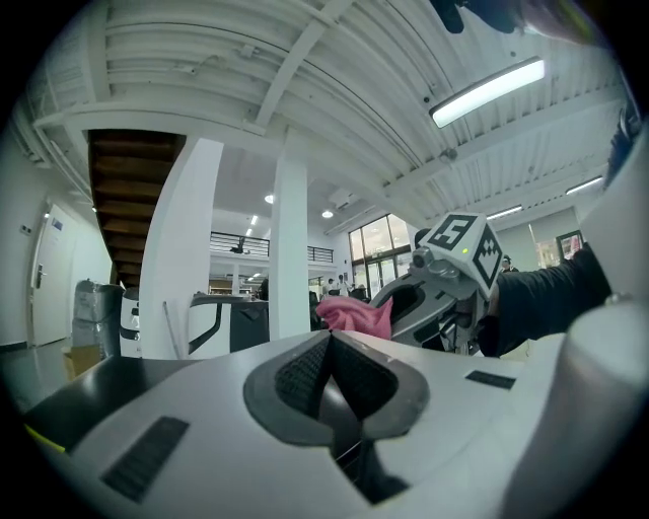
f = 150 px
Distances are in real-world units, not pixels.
Input: What is the distance between the point at x=361, y=327 and the point at x=344, y=140, measured point to point?
Output: 188.2 centimetres.
Input: How far off is the point at x=275, y=156 from whoever took this picture?
Output: 132.0 centimetres.
Input: So how far away from us is the point at x=360, y=171 in this picture?
Output: 186.0 centimetres.
Input: what depth is the point at x=246, y=343 at
Output: 106.5 centimetres.
